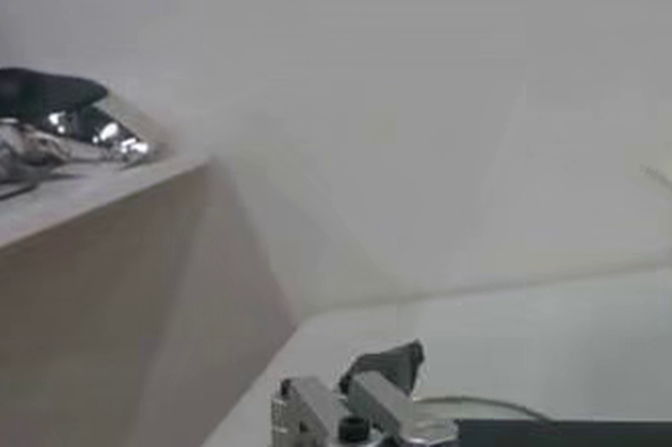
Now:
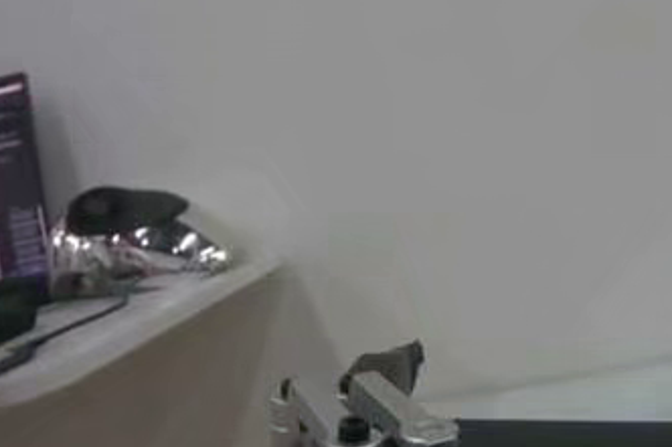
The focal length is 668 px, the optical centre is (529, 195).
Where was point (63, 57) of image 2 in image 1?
out of view
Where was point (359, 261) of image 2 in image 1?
[290, 161]
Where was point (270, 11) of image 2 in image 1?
out of view
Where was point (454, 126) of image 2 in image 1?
[391, 25]
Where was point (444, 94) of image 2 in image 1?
out of view
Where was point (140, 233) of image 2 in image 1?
[55, 119]
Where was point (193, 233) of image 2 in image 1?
[114, 123]
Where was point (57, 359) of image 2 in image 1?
out of view
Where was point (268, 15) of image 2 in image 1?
out of view
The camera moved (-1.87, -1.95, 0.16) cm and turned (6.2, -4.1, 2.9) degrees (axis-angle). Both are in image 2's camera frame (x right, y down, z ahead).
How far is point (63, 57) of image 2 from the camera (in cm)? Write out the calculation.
Match in image 1: out of view, so can't triangulate
Depth ≈ 72.6 cm
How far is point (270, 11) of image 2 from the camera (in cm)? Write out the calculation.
Match in image 1: out of view, so can't triangulate
Depth ≈ 70.3 cm
